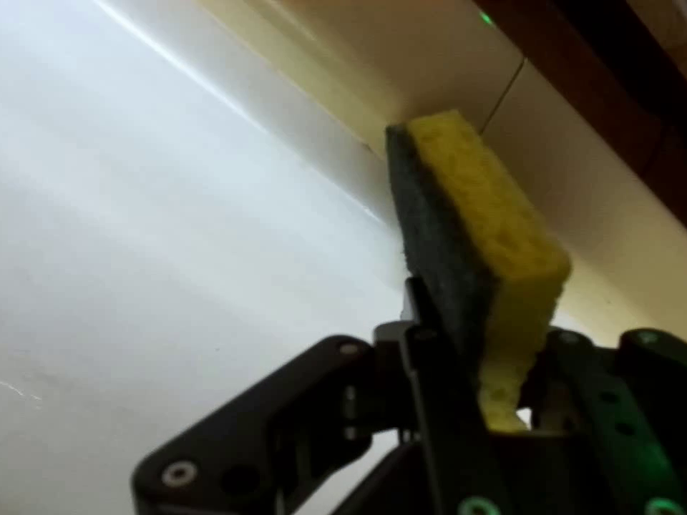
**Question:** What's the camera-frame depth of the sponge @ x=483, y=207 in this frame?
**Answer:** Roughly 10.7 cm

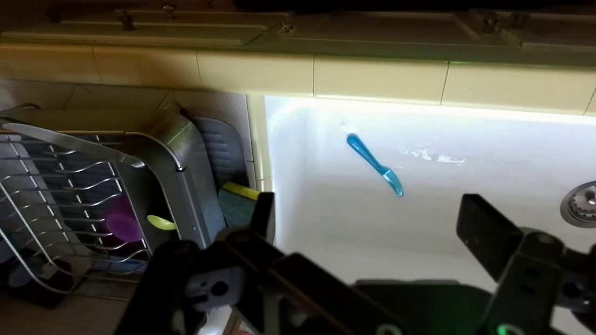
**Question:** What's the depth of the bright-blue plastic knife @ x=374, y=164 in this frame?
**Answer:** Roughly 67.1 cm

